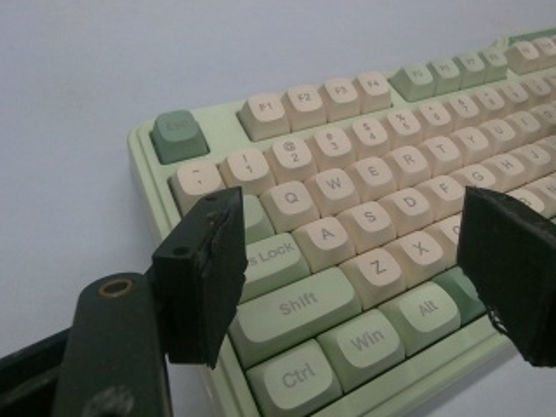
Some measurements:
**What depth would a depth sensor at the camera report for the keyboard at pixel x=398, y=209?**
14.0 centimetres

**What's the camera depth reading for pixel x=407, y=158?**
15.7 centimetres

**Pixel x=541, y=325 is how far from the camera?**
6.6 centimetres

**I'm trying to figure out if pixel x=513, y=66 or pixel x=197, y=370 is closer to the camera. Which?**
pixel x=197, y=370

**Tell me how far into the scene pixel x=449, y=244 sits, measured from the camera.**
13.2 centimetres

